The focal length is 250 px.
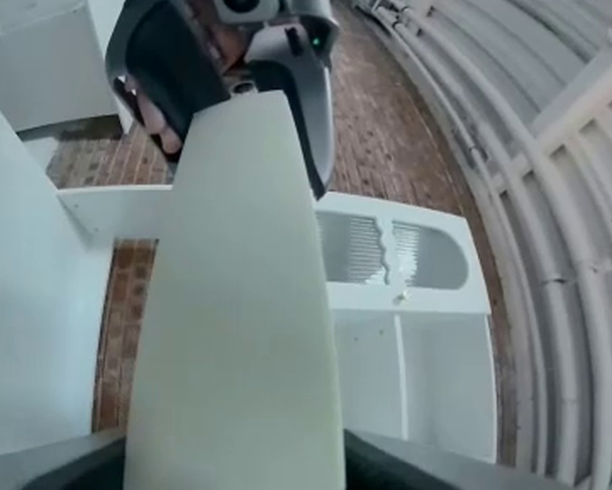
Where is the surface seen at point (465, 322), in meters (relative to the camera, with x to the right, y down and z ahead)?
(0.478, 0.207, 0.709)

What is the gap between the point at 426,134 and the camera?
1637 mm

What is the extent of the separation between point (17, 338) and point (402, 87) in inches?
98.49

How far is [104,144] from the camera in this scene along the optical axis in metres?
0.92

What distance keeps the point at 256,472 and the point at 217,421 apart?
20mm

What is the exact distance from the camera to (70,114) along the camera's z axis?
30.83 inches

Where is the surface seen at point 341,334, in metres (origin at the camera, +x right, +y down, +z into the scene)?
(0.114, 0.265, 0.752)

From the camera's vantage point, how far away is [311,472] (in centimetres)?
5.6

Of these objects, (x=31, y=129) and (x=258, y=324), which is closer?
(x=258, y=324)

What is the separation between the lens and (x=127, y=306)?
65.3 cm

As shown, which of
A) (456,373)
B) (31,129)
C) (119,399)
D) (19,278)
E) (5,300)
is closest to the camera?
(5,300)

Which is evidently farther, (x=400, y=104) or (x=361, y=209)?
(x=400, y=104)

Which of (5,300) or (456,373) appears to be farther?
(456,373)

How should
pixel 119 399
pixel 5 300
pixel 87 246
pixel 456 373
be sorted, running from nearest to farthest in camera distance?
pixel 5 300, pixel 119 399, pixel 87 246, pixel 456 373

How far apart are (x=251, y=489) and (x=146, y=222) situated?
0.75 meters

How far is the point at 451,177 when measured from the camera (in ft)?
4.92

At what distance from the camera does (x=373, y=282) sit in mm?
578

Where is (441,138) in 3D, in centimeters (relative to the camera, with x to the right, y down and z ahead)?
(91.5, -72.6, 169.4)

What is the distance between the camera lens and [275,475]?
0.06m

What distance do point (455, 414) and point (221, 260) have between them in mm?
898

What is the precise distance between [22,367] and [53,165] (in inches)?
38.11

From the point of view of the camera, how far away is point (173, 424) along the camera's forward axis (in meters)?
0.06

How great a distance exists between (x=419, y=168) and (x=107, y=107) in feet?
4.96
